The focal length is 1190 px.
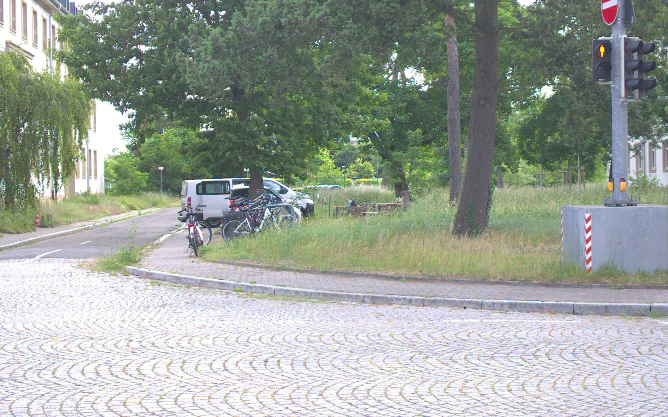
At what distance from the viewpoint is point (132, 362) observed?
402 inches

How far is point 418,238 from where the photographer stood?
22.4 m

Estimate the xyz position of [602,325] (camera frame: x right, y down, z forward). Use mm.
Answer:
(2960, 1313, 13031)

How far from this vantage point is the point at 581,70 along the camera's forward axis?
22.9 metres

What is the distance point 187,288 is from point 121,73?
2070 centimetres

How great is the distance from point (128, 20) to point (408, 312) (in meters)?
25.0

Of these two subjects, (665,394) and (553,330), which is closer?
(665,394)

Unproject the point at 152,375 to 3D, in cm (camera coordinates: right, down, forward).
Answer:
(-141, 134, 939)

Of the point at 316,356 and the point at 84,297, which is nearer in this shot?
the point at 316,356

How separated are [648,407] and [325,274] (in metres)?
11.5

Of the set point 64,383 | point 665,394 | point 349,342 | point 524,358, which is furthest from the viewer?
point 349,342

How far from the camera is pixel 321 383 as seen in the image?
29.6 feet

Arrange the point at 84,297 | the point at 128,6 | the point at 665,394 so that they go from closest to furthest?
the point at 665,394 < the point at 84,297 < the point at 128,6

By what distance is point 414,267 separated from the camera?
18604 mm

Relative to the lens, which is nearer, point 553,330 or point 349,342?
point 349,342

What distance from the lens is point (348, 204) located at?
1990 inches

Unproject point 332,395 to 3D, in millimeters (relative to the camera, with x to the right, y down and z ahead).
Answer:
(7, 1356, 8475)

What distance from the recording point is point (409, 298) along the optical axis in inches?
625

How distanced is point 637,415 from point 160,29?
31.0 meters

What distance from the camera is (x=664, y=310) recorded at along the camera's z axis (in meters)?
14.2

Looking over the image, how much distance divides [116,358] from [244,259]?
1150cm

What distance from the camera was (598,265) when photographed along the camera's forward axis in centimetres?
1645

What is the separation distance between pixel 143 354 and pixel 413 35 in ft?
36.8
